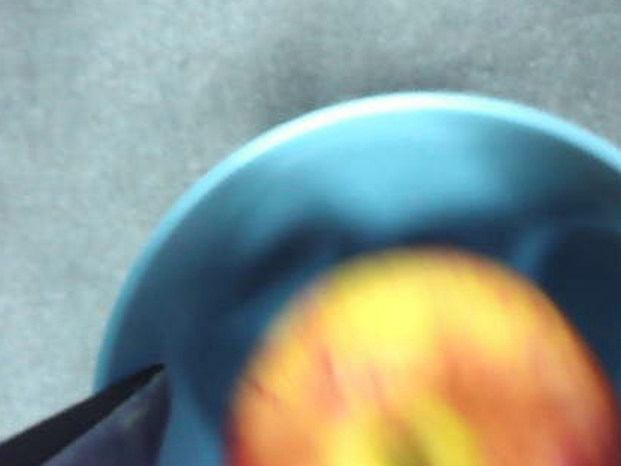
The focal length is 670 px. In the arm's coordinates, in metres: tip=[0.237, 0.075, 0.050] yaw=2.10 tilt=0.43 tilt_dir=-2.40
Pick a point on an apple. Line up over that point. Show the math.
Apple: pixel (426, 433)
Going straight down, the gripper lands at: (409, 383)
Error right in the image ≈ 0.006 m
Error up in the image ≈ -0.004 m
Image right, in the arm's axes = (cos(yaw), sin(yaw)) = (cos(2.10), sin(2.10)) = (-0.505, 0.863)
Image up, in the arm's axes = (-sin(yaw), cos(yaw)) = (-0.863, -0.505)
Move = error right × image right + error up × image up = 0.006 × (-0.505, 0.863) + (-0.004) × (-0.863, -0.505) = (0.000, 0.007) m
Goal = tip + move = (0.237, 0.075) + (0.000, 0.007) = (0.237, 0.082) m
Length of the move = √(0.000² + 0.007²) = 0.007 m
Lined up already (within 0.02 m)? 0.007 < 0.02, so yes
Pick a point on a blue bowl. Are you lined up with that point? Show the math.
Blue bowl: pixel (412, 160)
Going straight down, the gripper lands at: (409, 383)
Error right in the image ≈ 0.000 m
Error up in the image ≈ 0.045 m
Image right, in the arm's axes = (cos(yaw), sin(yaw)) = (cos(2.10), sin(2.10)) = (-0.505, 0.863)
Image up, in the arm's axes = (-sin(yaw), cos(yaw)) = (-0.863, -0.505)
Move = error right × image right + error up × image up = 0.000 × (-0.505, 0.863) + 0.045 × (-0.863, -0.505) = (-0.039, -0.023) m
Goal = tip + move = (0.237, 0.075) + (-0.039, -0.023) = (0.198, 0.052) m
Length of the move = √((-0.039)² + (-0.023)²) = 0.045 m
Lined up (within 0.02 m)? 0.045 ≥ 0.02, so no
